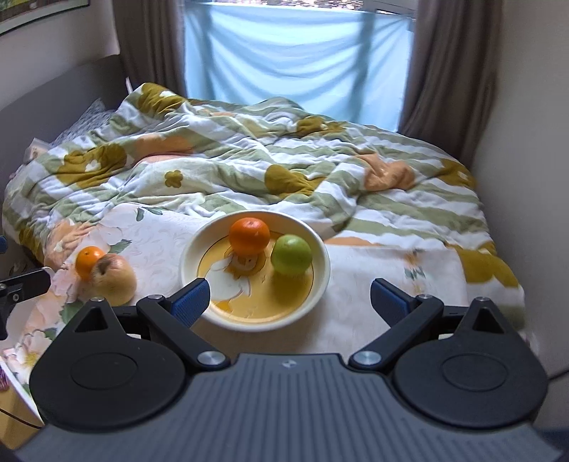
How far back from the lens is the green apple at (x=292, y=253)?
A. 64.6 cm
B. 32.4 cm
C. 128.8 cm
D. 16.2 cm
B.
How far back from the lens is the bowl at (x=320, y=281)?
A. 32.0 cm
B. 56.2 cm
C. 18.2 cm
A.
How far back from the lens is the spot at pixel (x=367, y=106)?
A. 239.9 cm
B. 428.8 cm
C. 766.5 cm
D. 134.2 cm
D.
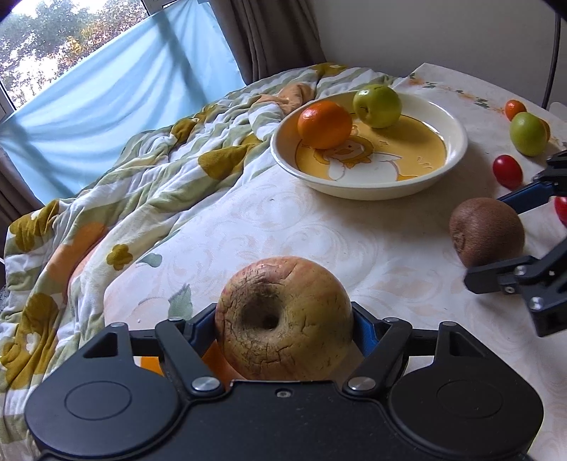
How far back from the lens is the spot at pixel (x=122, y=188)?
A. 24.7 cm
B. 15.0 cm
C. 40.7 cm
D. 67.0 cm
D.
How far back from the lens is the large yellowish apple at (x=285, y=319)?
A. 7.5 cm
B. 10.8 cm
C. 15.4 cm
B.
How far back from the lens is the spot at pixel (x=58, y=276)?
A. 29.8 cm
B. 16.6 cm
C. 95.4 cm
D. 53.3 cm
D.
